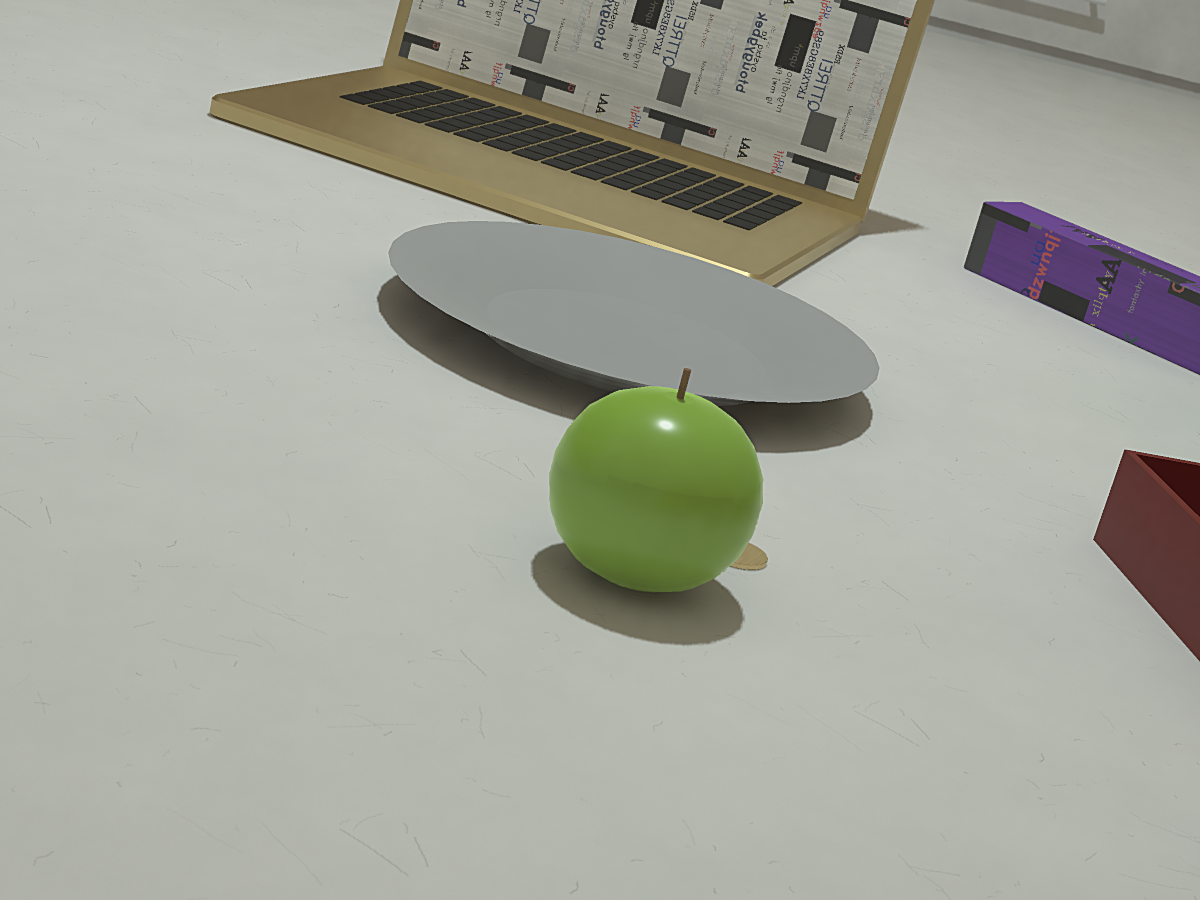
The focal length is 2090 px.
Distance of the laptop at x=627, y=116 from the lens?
1.32 m or so.
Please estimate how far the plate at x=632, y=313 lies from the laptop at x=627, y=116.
Close to 0.36 m.
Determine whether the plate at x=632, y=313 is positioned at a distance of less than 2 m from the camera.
yes
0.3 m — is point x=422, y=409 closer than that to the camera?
no
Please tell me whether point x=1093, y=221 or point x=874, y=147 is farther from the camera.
Point x=1093, y=221, it's more distant.
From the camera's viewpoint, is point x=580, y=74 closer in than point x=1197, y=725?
no
